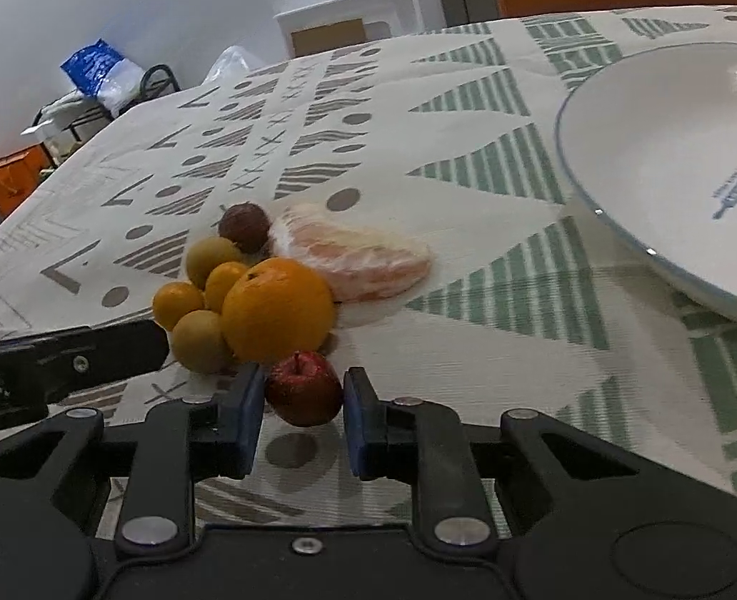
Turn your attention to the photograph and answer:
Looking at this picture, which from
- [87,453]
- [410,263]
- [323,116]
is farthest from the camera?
[323,116]

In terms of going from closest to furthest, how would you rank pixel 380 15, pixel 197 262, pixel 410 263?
pixel 410 263
pixel 197 262
pixel 380 15

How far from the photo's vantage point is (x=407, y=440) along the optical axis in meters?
0.097

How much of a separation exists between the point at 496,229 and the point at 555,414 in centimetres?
9.3

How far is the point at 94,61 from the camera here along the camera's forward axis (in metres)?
1.577

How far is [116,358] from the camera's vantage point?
0.515ft

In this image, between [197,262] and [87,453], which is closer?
[87,453]

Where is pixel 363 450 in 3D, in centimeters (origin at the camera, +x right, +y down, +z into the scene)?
(-0.1, 2.8, 9.6)

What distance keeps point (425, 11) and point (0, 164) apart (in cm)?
192.2

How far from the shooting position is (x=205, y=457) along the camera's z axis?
3.64 inches

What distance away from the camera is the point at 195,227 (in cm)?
28.5

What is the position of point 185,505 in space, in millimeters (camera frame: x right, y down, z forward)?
(-23, 27, 63)

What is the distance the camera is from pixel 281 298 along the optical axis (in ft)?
0.602

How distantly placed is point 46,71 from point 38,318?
206.9 cm

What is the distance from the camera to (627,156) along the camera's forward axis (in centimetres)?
21.0

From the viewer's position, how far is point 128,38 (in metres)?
1.632

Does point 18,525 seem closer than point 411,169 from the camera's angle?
Yes

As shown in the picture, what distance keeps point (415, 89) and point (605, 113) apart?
164 millimetres

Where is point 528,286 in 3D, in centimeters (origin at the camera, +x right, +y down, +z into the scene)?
(6.1, -0.4, 19.5)

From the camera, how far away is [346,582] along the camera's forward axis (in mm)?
52

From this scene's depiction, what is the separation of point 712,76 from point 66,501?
30.8 centimetres

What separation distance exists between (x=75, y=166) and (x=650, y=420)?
512 mm

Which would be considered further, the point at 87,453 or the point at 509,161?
the point at 509,161
